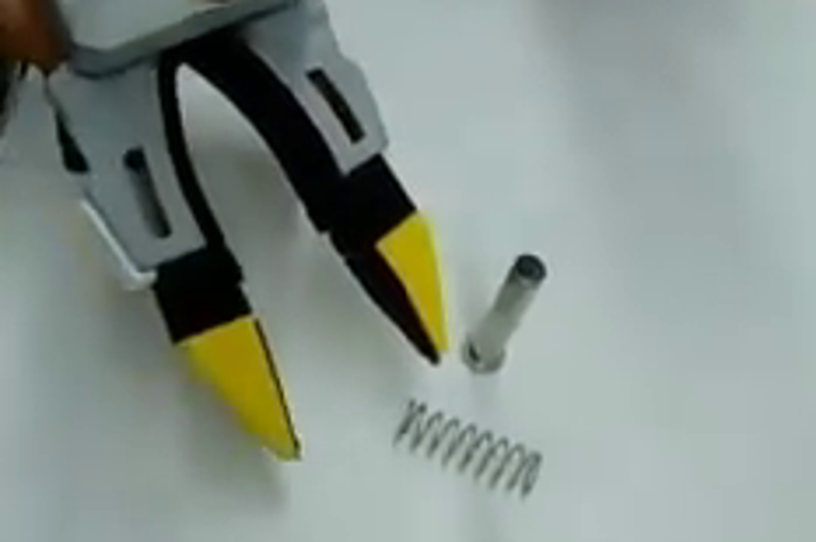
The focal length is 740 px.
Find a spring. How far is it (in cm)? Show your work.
Location: (464, 445)
Edges: (400, 420), (535, 478)
Apparent span = sqrt((535 - 400)^2 + (478 - 420)^2) = 147 px
True span: about 5.3 cm
Distance from the camera = focal length * true span / apparent span = 740 * 5.3 / 147 = 26.7 cm
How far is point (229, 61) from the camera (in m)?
0.216
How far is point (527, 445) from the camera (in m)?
0.266
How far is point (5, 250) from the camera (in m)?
0.277
